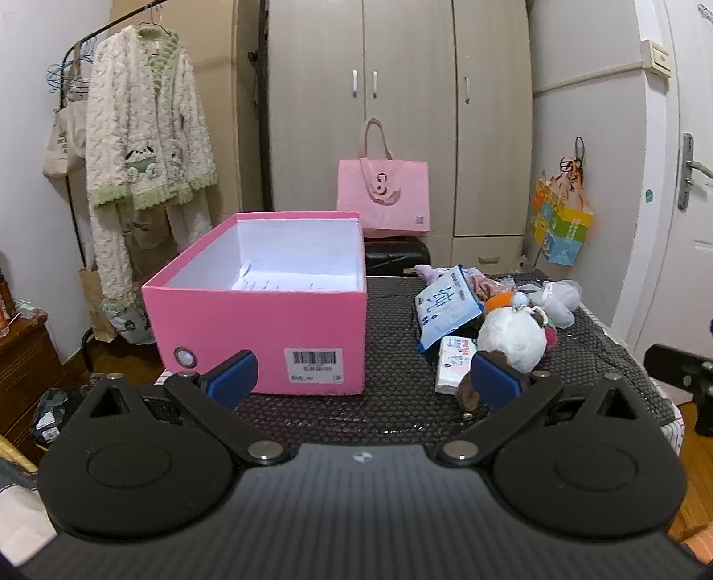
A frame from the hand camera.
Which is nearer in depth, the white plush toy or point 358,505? Point 358,505.
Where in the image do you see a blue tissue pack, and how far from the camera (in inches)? 444,308, 15.1 inches
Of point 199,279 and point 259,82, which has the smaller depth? Point 199,279.
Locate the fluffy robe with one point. 143,147
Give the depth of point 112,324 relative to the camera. Around 42.7 inches.
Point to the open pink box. 285,325
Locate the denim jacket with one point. Not in this picture.
